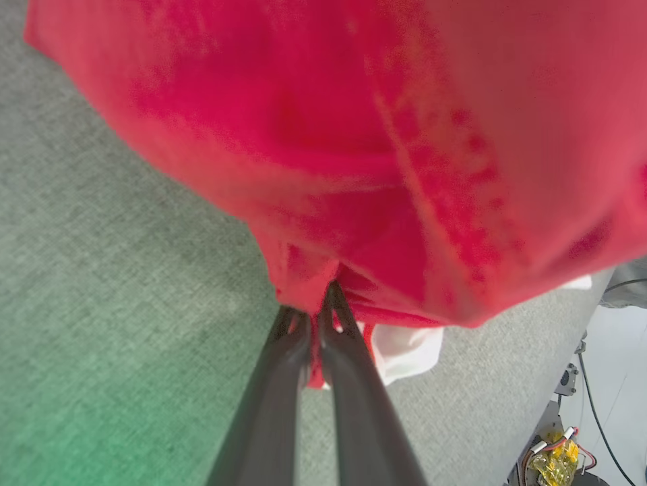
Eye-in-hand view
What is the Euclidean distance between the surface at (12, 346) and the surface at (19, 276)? That's roughly 1.5 cm.
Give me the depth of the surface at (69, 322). 7.2 cm, roughly.
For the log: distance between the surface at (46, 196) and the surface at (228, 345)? Around 5.5 cm.
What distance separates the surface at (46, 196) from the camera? The surface at (46, 196) sits about 7.0 cm away.
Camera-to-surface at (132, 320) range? The depth is 7.8 cm.
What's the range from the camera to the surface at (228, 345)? That's 8.9 cm.
